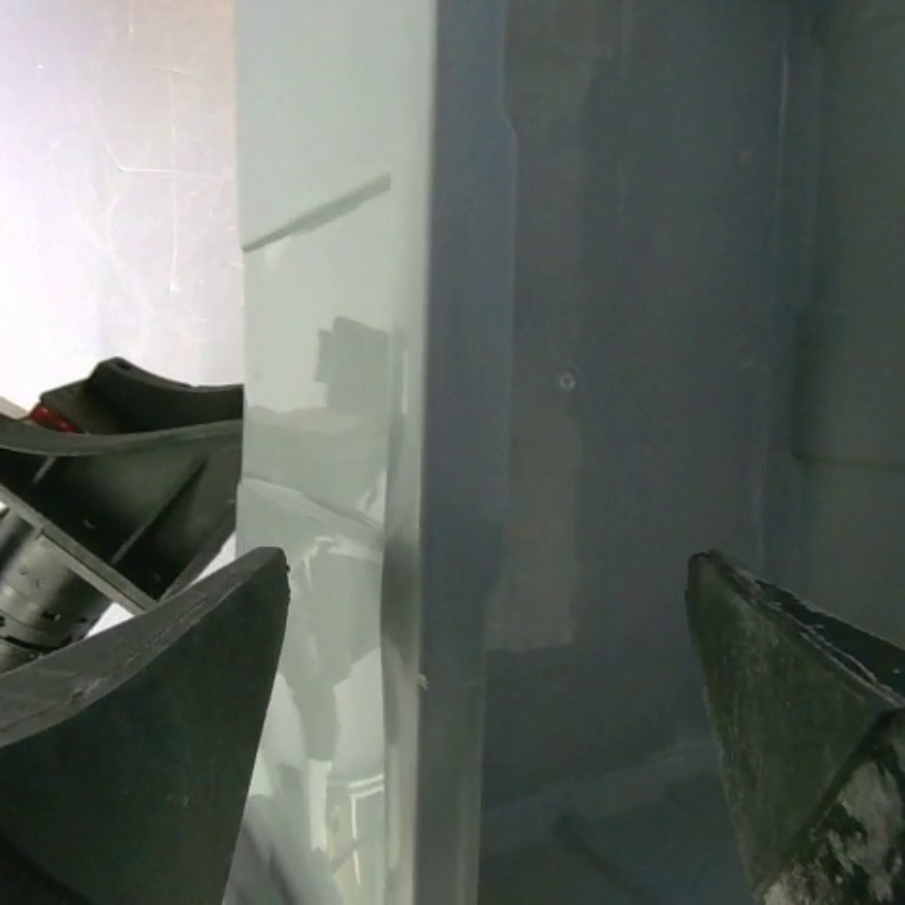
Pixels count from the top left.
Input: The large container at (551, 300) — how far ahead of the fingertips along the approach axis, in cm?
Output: About 16.4 centimeters.
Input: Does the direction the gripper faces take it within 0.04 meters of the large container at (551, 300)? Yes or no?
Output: no
